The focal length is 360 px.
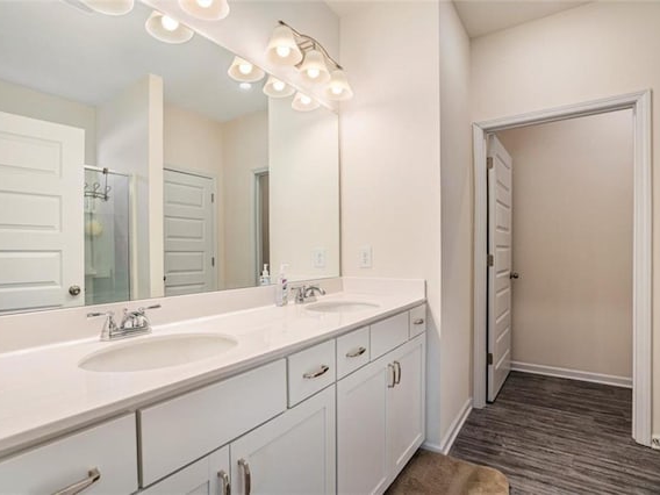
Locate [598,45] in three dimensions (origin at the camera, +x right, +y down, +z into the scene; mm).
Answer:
(1620, -1216, 2235)

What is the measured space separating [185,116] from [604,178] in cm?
322

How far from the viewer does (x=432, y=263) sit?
6.45 ft

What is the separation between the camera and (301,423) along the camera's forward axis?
1.06m

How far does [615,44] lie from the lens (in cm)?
219

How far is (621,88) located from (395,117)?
1335 mm

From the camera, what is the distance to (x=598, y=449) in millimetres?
2046

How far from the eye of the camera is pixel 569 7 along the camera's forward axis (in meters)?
2.29

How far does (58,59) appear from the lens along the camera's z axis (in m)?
1.04

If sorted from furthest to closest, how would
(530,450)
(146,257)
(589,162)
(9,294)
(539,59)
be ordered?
(589,162)
(539,59)
(530,450)
(146,257)
(9,294)

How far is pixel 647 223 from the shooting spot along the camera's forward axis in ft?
6.73

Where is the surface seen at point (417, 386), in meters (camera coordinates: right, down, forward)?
(0.45, 0.71, 1.87)

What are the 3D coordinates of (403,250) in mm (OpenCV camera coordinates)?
(415, 17, 2066)

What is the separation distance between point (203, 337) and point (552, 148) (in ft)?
10.8

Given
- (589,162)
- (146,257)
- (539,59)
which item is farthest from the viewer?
(589,162)

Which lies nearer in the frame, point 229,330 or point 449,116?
point 229,330

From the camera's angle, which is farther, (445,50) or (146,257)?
(445,50)

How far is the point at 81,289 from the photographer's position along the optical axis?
1.08 metres

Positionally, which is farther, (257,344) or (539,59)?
(539,59)

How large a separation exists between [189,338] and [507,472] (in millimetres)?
1698

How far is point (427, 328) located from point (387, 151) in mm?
1024

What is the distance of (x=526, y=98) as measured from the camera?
2437mm

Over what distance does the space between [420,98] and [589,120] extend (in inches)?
77.4
